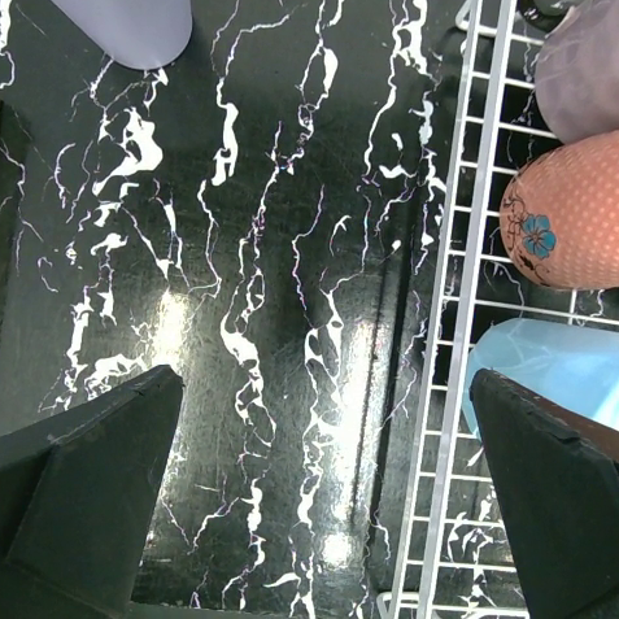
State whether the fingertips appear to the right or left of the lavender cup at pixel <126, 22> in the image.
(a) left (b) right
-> (b)
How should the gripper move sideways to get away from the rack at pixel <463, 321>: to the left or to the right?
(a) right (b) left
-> (b)
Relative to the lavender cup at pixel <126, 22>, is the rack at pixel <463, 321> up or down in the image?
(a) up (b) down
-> (b)
